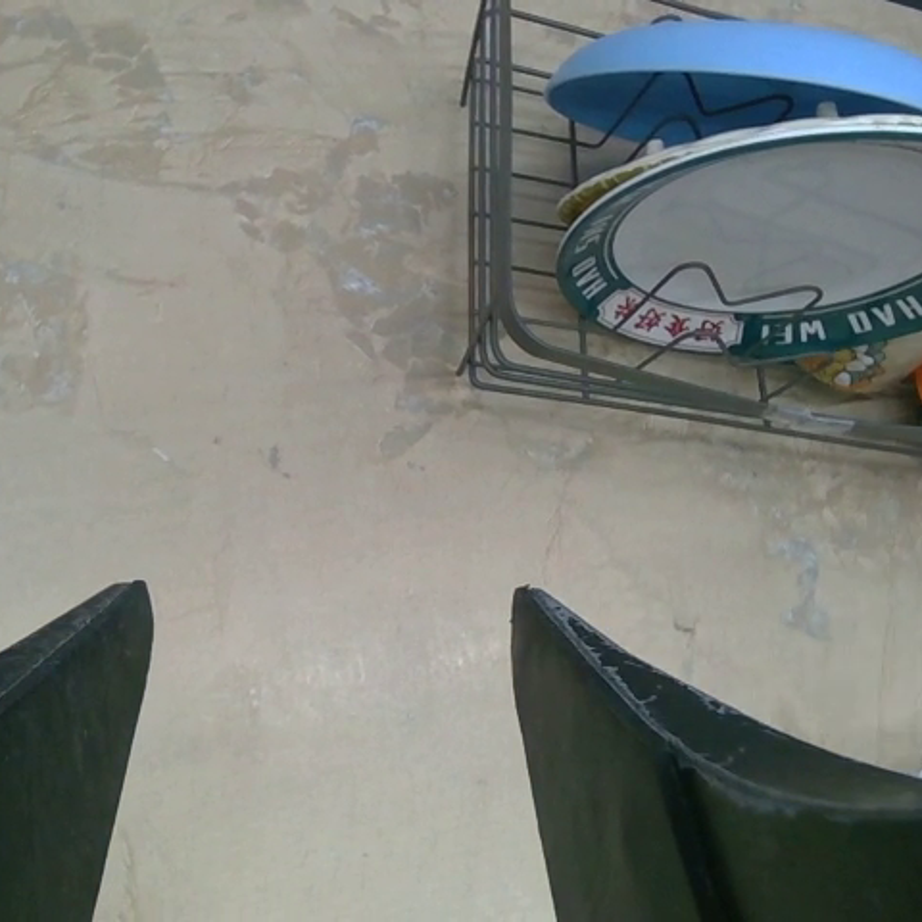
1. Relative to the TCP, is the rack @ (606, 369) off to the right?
yes
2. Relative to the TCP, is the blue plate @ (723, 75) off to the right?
yes
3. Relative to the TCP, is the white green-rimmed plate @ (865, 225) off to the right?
yes
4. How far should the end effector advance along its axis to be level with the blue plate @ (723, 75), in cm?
In the gripper's forward direction, the gap from the tips to the blue plate @ (723, 75) measures 25.9 cm.
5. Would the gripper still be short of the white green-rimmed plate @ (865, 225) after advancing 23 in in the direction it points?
no
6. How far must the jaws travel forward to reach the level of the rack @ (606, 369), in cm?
The fingertips would draw level with the rack @ (606, 369) after a forward move of 22.7 cm.
